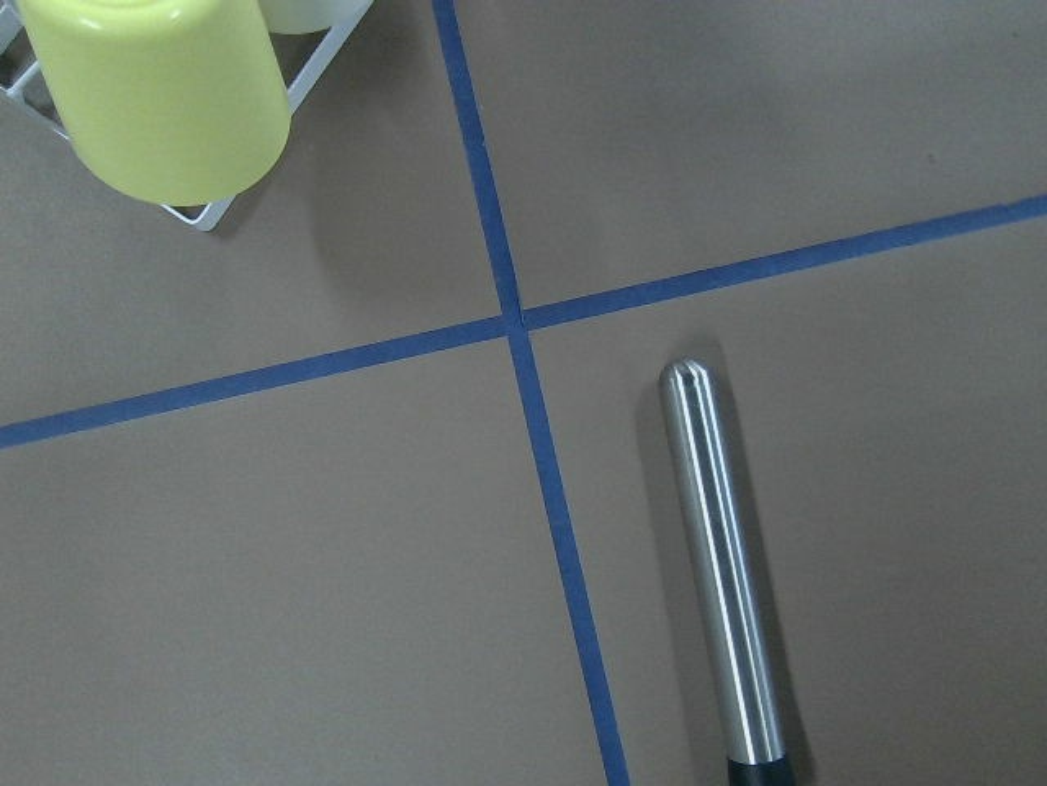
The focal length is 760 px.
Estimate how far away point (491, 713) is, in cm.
34.4
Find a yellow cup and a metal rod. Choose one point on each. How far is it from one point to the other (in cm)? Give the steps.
Yellow cup: pixel (169, 94), depth ≈ 22.3 cm
Metal rod: pixel (732, 631), depth ≈ 32.9 cm
Gap across the image ≈ 27.2 cm
Depth gap = 32.9 − 22.3 = 10.6 cm
Straight-line distance = √(gap across the image² + depth gap²) = √(27.2² + 10.6²) = 29.2 cm
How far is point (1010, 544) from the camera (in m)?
0.35
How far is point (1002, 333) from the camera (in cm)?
34.9
